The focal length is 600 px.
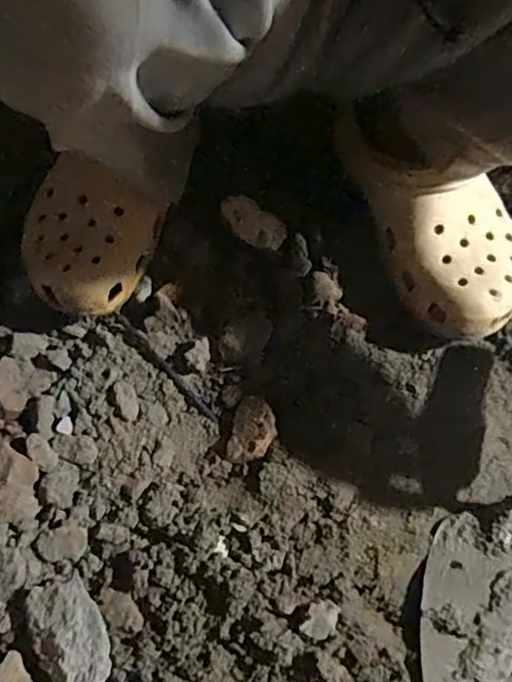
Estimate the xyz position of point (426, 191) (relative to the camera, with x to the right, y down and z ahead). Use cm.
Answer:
(12.8, -11.1, 50.1)

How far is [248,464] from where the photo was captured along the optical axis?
46.9 centimetres

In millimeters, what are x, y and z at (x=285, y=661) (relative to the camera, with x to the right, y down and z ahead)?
(22, 227, 402)

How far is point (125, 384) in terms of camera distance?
48.8cm

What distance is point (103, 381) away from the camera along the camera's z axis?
48.5 cm

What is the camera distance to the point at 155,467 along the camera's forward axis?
469 mm

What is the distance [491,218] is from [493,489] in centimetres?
22.0

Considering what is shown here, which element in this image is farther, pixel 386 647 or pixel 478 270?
pixel 478 270

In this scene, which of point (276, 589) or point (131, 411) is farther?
point (131, 411)

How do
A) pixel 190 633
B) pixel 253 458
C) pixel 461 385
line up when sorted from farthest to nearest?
pixel 461 385 > pixel 253 458 > pixel 190 633

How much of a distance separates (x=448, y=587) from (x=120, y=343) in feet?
1.058

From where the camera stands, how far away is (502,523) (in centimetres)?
47.0

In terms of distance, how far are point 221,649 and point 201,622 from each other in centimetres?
2.4

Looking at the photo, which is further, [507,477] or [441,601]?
[507,477]

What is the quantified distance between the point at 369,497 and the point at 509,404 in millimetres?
145

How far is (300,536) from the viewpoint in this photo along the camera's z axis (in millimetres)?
454

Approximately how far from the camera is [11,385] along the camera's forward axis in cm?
47.6

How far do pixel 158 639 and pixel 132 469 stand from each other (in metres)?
0.131

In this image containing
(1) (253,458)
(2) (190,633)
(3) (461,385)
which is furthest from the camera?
(3) (461,385)

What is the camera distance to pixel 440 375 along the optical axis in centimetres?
52.0

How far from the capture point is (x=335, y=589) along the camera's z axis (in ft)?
1.450

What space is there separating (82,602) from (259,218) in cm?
35.0

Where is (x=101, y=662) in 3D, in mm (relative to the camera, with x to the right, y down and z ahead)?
(-107, 223, 383)
